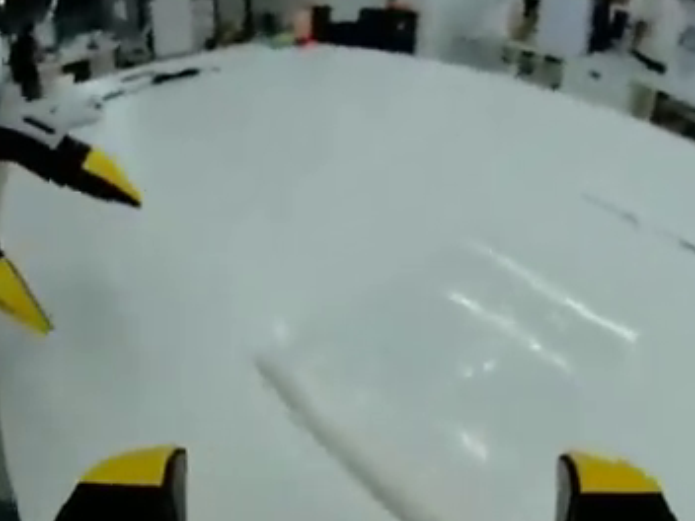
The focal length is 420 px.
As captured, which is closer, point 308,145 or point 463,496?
point 463,496

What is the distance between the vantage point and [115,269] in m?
0.319

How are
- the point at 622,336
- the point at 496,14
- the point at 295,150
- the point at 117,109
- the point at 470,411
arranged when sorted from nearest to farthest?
the point at 470,411 < the point at 622,336 < the point at 295,150 < the point at 117,109 < the point at 496,14

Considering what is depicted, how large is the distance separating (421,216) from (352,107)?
0.393 metres

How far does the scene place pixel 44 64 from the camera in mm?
3260

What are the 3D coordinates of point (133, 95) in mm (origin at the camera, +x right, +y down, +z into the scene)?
(-559, -422, 921)

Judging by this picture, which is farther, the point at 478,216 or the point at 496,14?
the point at 496,14

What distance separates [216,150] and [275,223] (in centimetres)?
22.8

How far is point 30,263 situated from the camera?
32.5cm

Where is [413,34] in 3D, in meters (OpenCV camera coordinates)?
(0.398, -1.401, 2.295)

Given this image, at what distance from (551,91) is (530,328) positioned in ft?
3.080

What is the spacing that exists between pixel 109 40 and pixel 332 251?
17.719ft

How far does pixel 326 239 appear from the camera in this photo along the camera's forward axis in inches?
13.91

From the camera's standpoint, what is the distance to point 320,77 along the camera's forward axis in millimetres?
938

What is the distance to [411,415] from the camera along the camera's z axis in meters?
0.212

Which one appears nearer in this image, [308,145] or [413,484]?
[413,484]

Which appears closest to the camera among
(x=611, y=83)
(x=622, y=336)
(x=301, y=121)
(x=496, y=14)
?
(x=622, y=336)

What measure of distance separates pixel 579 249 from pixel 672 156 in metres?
0.510

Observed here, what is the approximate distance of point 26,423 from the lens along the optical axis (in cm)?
18.8

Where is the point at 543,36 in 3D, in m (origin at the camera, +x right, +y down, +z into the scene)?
(1.117, -1.292, 1.959)

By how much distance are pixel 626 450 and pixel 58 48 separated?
5.817 metres

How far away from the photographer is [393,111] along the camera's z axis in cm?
68.7

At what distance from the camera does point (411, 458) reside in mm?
191
